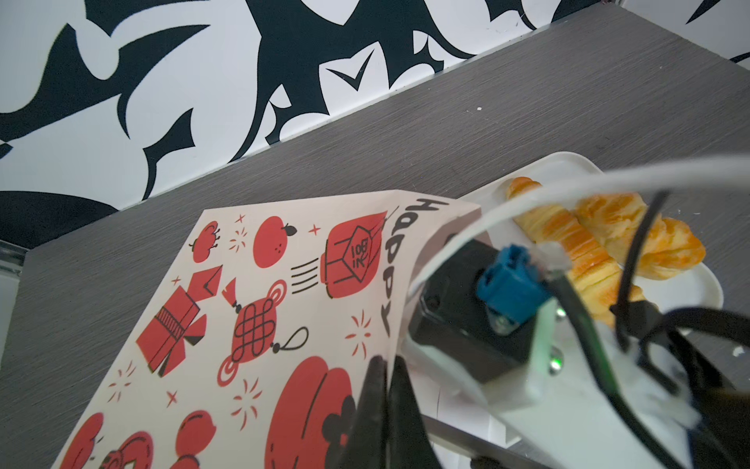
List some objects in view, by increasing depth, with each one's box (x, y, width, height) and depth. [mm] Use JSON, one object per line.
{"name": "bread pastry", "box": [575, 193, 130, 87], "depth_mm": 258}
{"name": "bread pastry", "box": [506, 177, 139, 150], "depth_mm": 263}
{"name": "white plate", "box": [460, 152, 263, 160], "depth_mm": 357}

